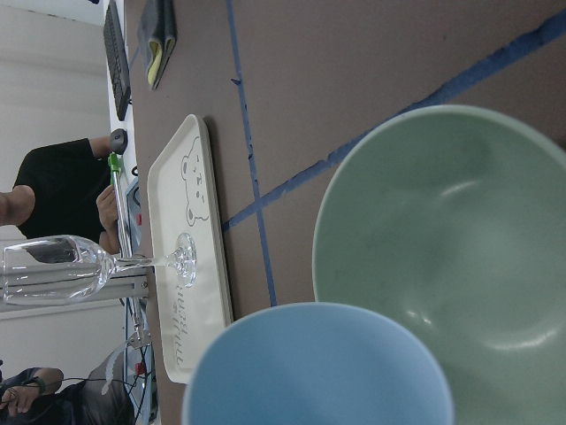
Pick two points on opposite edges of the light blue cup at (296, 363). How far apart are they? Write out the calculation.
True size ≈ 9.3 cm
Opposite edges: (199, 363), (437, 363)
Size in the image = 437 - 199 = 238 px
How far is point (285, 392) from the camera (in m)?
0.183
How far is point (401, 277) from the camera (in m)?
0.221
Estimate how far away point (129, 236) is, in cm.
109.5
